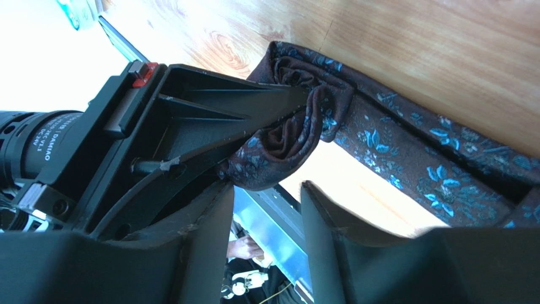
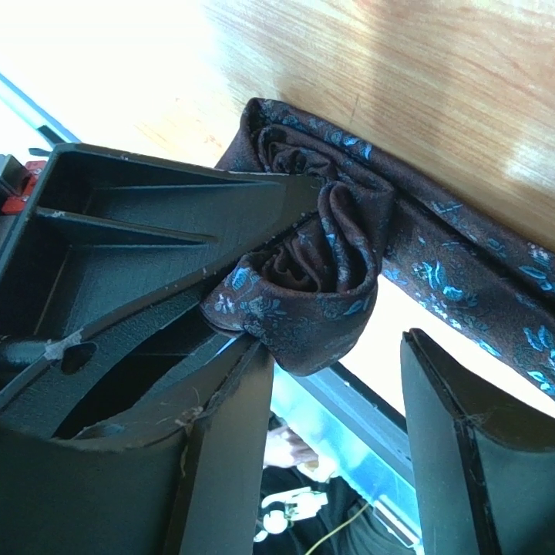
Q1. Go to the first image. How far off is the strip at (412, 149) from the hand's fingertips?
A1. approx. 3 inches

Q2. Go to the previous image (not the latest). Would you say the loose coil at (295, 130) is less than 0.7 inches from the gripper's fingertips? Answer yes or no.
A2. no

